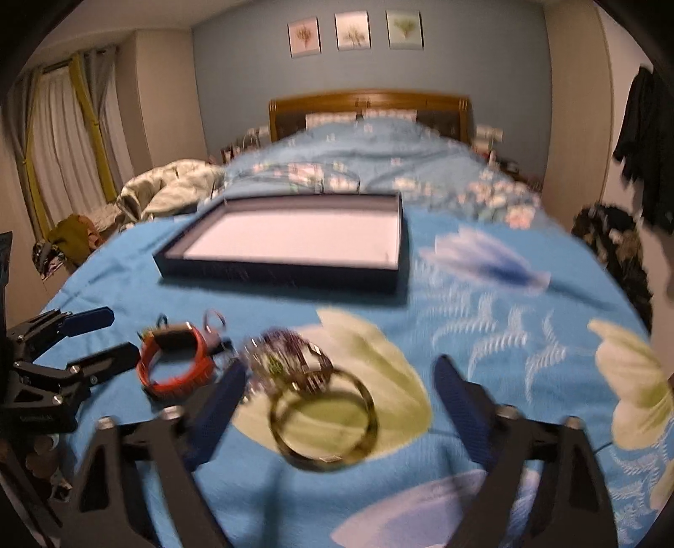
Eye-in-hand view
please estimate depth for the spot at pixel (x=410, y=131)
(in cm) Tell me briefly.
The spot at pixel (x=410, y=131) sits 156.0 centimeters from the camera.

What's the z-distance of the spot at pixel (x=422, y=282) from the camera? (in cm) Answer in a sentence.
In camera coordinates, the spot at pixel (x=422, y=282) has a depth of 24.0 centimeters.

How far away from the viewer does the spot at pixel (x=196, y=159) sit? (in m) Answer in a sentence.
Seen from the camera, the spot at pixel (x=196, y=159) lies at a depth of 2.330 meters.

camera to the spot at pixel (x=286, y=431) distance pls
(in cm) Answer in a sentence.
Relative to the camera, the spot at pixel (x=286, y=431) sits at a depth of 13.9 centimeters.

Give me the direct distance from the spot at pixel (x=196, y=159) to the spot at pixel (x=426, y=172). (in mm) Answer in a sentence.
The real-world distance between the spot at pixel (x=196, y=159) and the spot at pixel (x=426, y=172) is approximately 2606 millimeters.

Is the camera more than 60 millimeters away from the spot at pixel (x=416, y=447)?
yes

